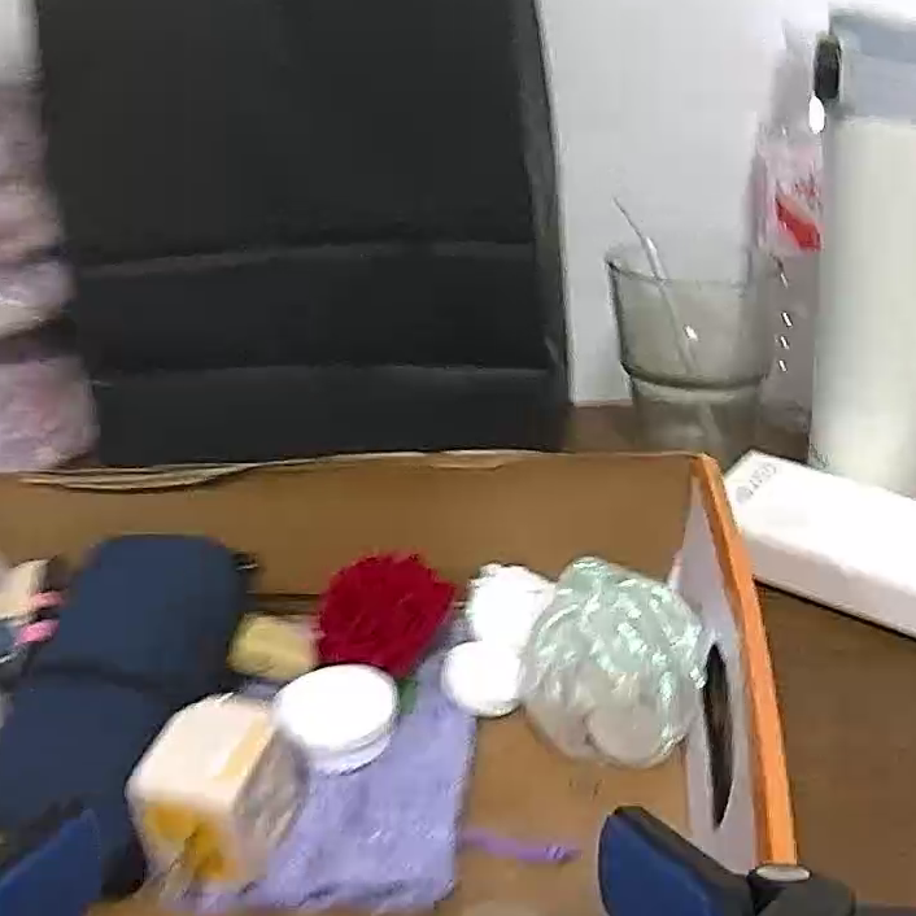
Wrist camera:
Wider than 2 centimeters? I mean the red fabric flower @ (383, 613). Return a boolean.
True
